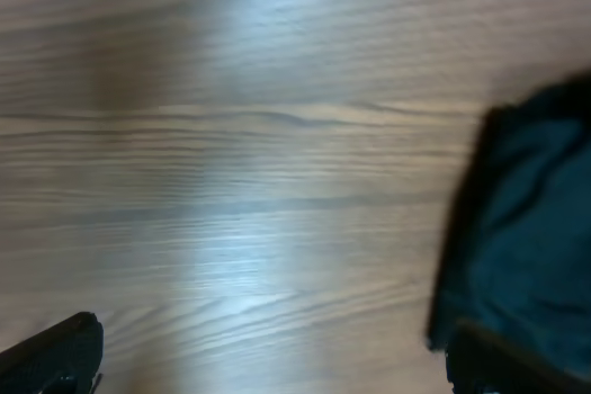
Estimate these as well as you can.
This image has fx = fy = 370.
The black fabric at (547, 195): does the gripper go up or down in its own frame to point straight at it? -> In the tool frame, the vertical direction toward the black fabric at (547, 195) is down.
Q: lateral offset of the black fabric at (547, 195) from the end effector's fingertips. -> I need to move sideways to line up with the black fabric at (547, 195), and the move is 0.213 meters right.
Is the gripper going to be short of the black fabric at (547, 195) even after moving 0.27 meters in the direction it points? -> no
